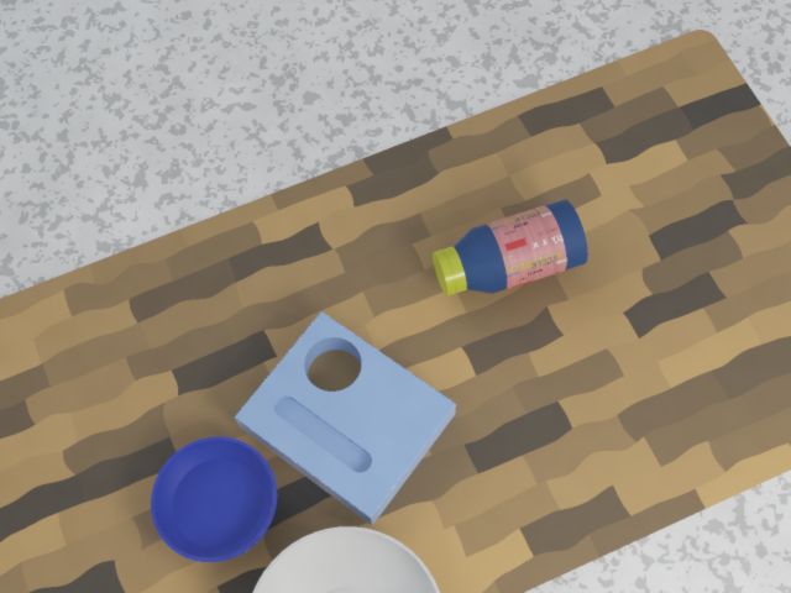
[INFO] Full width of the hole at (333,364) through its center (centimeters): 4
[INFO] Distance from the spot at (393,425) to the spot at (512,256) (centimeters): 13
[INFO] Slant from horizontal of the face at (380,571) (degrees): 31
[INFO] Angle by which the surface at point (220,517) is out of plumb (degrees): 90
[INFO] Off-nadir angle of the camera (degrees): 23
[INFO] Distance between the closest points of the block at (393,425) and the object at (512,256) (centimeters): 6
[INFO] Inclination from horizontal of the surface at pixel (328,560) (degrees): 34
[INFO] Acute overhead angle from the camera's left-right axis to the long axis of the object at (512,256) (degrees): 19
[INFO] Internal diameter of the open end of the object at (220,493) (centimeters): 7
